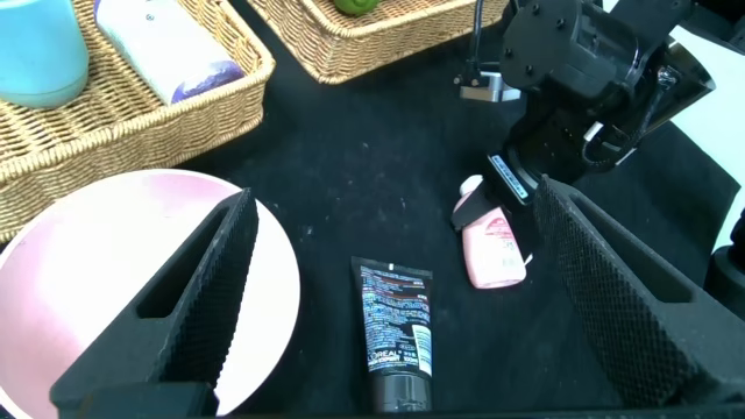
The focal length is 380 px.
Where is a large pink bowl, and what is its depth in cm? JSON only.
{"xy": [86, 254], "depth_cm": 22.7}
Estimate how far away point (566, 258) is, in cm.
10.3
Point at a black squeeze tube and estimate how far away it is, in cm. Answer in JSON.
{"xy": [394, 285], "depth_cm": 31.1}
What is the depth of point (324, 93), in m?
0.399
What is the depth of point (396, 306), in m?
0.293
